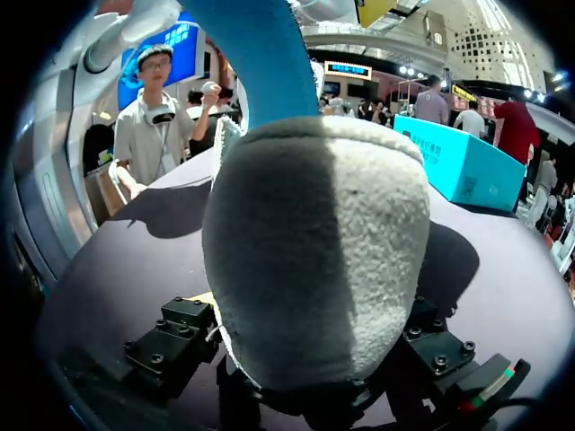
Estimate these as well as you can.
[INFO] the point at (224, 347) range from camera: 9.6 cm
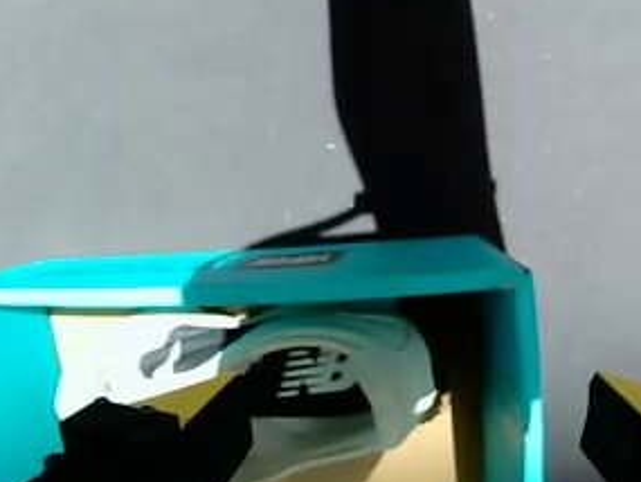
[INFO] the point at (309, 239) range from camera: 32.5 cm
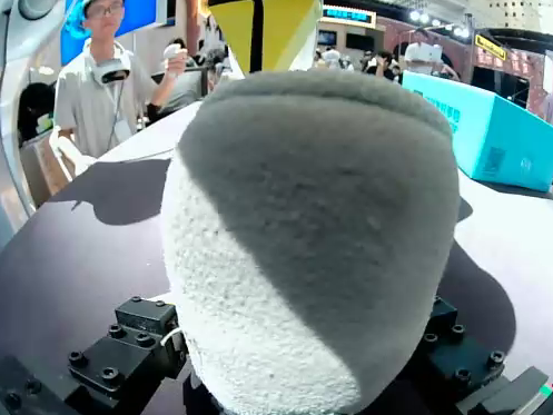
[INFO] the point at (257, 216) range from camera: 4.1 cm
